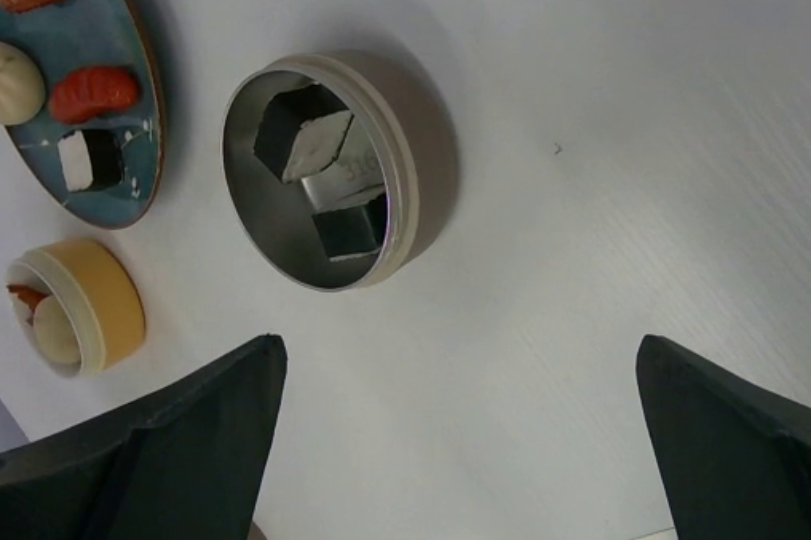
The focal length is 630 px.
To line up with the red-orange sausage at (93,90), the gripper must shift left.
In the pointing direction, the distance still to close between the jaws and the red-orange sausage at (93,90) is 258 mm.
